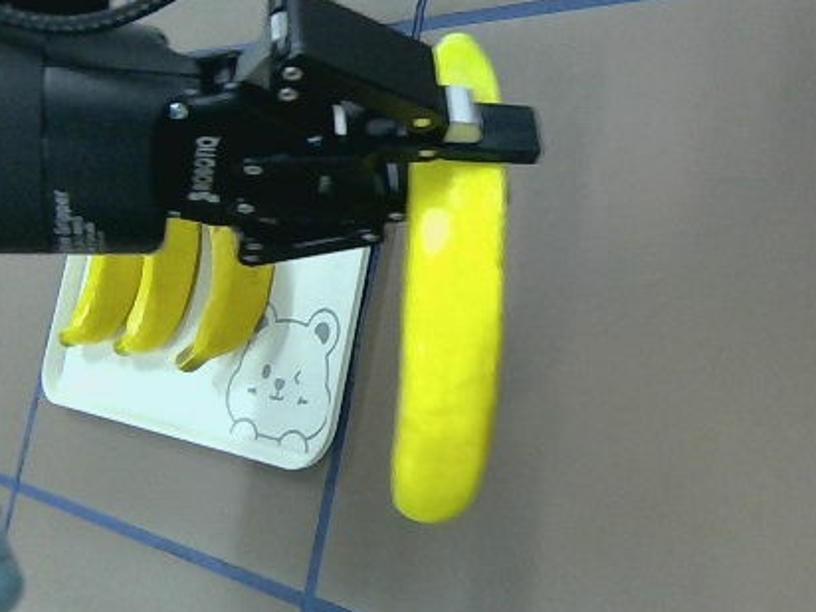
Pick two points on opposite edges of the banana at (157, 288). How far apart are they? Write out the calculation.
Physical span ~ 3.9 cm
Endpoints: (139, 282), (188, 298)
Span in pixels = sqrt((188 - 139)**2 + (298 - 282)**2) = 52 px
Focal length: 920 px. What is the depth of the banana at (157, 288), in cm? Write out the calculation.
Depth = focal length * physical span / span in pixels = 920 * 3.9 / 52 = 69.0 cm
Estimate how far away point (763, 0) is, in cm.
49.4
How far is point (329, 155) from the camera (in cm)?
31.3
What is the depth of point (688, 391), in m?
0.475
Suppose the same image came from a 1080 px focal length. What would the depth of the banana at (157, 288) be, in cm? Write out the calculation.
Depth = focal length * physical span / span in pixels = 1080 * 3.9 / 52 = 81.0 cm
